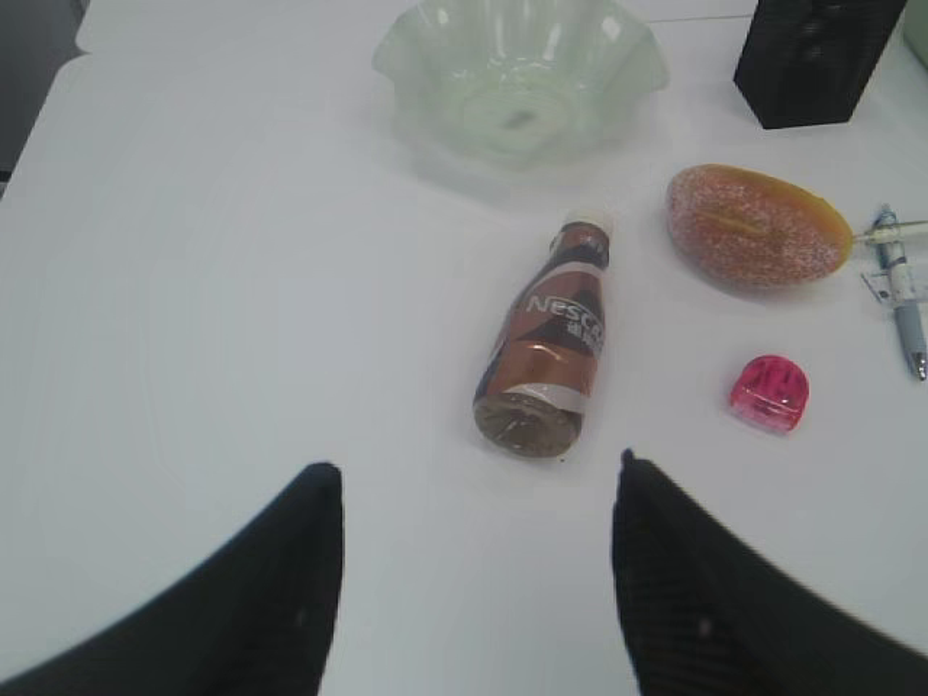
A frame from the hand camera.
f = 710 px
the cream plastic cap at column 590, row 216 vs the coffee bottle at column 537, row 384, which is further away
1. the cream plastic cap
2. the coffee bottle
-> 1
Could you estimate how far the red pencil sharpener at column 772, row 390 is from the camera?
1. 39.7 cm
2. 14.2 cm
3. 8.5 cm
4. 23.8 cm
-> 1
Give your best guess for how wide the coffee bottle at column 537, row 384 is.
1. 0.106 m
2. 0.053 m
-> 2
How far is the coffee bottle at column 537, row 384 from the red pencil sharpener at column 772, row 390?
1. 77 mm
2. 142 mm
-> 2
